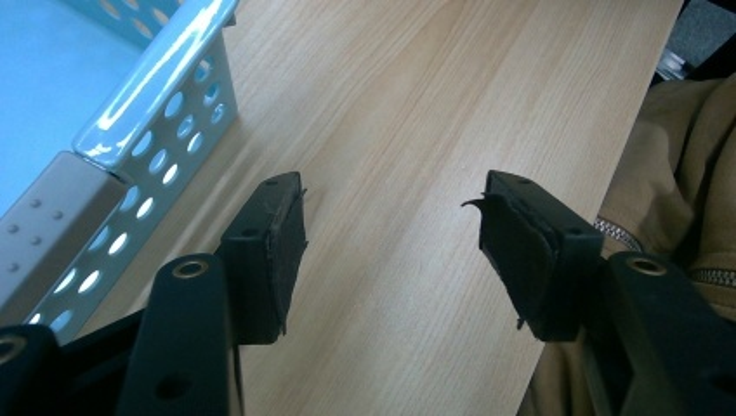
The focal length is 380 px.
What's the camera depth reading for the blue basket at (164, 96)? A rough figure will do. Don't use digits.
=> nine centimetres
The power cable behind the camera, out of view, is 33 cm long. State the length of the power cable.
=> The power cable is 33 cm long.
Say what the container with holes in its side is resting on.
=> a wood-grain tabletop
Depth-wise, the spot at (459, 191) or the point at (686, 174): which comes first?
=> the spot at (459, 191)
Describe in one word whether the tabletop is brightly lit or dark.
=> bright
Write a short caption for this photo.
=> Open gripper above a wooden table
